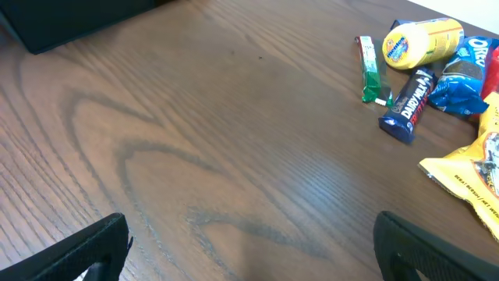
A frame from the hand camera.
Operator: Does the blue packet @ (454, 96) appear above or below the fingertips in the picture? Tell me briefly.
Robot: The blue packet @ (454, 96) appears above the fingertips in the picture.
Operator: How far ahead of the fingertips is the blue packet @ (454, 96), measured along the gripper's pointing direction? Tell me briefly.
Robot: Around 20.7 centimeters forward.
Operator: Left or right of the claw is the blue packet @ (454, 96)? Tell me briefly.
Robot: Going by the photo, right.
